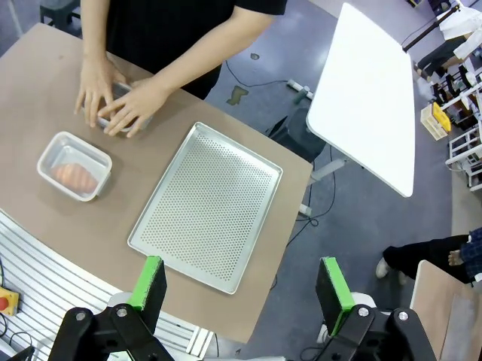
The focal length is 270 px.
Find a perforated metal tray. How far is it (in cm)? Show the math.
Location: (201, 219)
Opposite edges: (160, 181), (258, 232)
Size in pixels = √((258 − 160)² + (232 − 181)²) = 110 px
Real size ≈ 30.4 cm
Depth = focal length × real size / size in pixels = 270 × 30.4 / 110 = 74.6 cm
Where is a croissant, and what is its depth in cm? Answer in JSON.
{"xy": [72, 176], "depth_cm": 59.0}
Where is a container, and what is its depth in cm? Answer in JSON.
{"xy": [65, 150], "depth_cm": 63.7}
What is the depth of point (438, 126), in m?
2.629
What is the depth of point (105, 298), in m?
0.690
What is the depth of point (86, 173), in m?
0.620
